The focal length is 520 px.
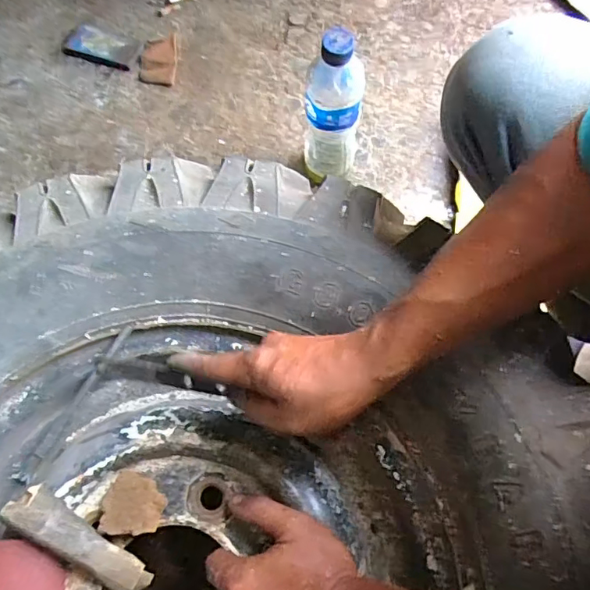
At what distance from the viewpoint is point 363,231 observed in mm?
465

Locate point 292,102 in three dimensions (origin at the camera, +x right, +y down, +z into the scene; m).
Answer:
(-0.004, -0.276, 0.749)

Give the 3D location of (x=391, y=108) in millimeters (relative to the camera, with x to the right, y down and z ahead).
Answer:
(137, -265, 743)

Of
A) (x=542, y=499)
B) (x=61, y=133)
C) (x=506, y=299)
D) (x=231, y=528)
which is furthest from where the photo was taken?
(x=61, y=133)

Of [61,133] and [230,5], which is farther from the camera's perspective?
[230,5]

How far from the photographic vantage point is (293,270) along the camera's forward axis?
1.469 feet

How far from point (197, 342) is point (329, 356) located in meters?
0.152

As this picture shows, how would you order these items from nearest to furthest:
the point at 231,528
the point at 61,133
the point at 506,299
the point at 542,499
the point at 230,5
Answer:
the point at 506,299 < the point at 542,499 < the point at 231,528 < the point at 61,133 < the point at 230,5

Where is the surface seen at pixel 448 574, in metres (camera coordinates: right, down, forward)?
(0.116, 0.212, 0.395)

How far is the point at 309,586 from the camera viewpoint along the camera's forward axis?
1.203ft

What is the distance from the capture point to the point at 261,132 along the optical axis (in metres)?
0.734

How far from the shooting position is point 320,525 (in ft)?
1.319

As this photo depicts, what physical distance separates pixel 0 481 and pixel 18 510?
0.250ft

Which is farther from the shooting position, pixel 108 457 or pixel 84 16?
pixel 84 16

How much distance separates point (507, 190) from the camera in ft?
1.056

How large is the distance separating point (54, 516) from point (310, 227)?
310 millimetres

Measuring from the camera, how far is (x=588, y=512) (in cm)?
38.0

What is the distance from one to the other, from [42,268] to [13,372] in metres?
0.091

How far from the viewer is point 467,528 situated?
39.5 centimetres

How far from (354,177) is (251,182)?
0.267 meters

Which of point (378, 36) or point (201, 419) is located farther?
point (378, 36)

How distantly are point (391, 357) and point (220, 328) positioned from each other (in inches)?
6.84

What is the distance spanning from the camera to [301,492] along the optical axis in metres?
0.429
